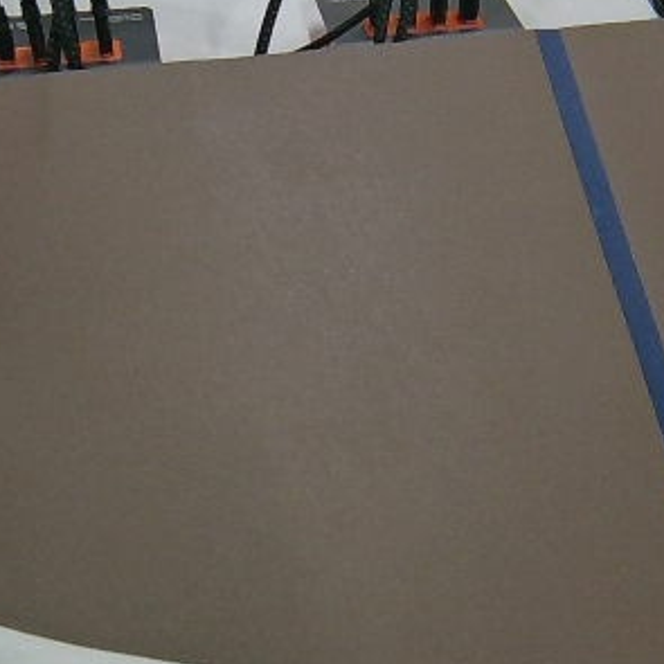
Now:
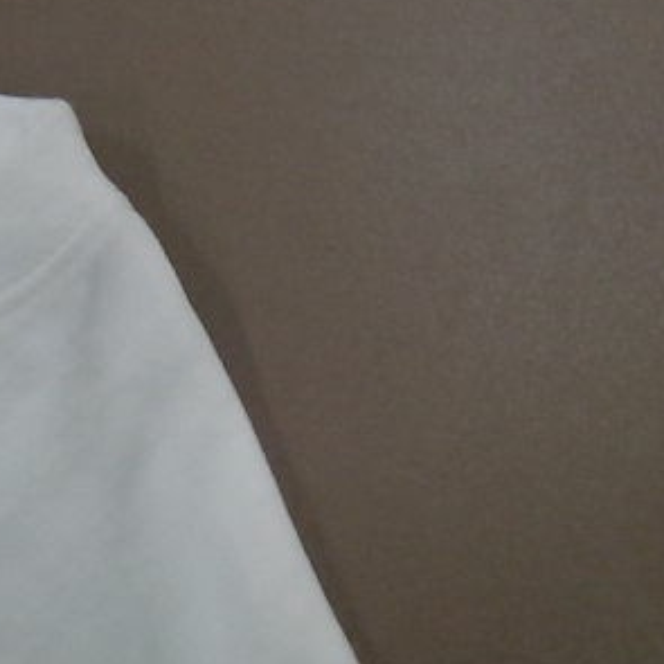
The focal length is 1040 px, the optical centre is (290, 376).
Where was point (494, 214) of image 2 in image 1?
out of view
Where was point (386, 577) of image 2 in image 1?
out of view
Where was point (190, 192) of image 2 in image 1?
out of view
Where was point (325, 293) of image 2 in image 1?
out of view
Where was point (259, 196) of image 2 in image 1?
out of view
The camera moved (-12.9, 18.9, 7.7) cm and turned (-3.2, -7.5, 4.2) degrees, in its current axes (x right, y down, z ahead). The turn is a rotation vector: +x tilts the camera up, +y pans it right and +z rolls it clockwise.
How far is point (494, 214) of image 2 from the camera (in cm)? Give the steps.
Match in image 1: out of view, so can't triangulate
Estimated depth: about 19.8 cm
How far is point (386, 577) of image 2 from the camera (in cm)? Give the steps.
Match in image 1: out of view, so can't triangulate
Estimated depth: about 17.4 cm
